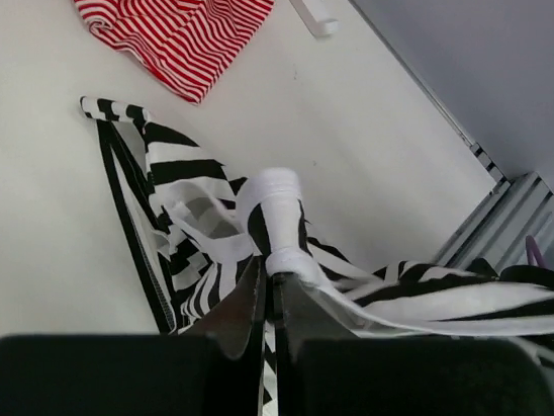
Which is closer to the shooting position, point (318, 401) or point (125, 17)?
point (318, 401)

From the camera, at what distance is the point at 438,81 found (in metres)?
0.654

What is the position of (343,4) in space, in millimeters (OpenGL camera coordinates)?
(100, 307, -599)

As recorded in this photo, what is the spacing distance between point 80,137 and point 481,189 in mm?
535

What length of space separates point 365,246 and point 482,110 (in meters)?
0.339

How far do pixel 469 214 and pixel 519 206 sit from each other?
0.104 metres

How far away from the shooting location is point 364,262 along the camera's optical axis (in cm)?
46.8

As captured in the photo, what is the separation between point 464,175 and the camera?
0.576m

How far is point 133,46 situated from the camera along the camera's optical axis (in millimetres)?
440

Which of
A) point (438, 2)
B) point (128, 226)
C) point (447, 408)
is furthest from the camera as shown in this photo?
point (438, 2)

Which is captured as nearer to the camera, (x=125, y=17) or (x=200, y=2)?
(x=125, y=17)

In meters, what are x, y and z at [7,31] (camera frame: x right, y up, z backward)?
(-0.277, 0.181, -0.407)

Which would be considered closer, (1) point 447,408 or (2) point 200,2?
(1) point 447,408

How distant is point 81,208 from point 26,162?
0.217ft

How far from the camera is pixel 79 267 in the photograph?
14.13 inches

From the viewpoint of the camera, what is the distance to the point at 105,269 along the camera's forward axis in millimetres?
366

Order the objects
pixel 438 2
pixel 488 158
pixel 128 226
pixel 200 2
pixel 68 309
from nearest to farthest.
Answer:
1. pixel 68 309
2. pixel 128 226
3. pixel 200 2
4. pixel 438 2
5. pixel 488 158

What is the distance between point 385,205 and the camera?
0.506 meters

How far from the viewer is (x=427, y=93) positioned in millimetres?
604

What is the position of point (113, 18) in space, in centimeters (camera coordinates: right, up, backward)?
(-17.8, 20.7, -43.3)

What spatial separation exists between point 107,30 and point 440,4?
1.532 feet

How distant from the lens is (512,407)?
31 millimetres

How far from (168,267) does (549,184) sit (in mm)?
601
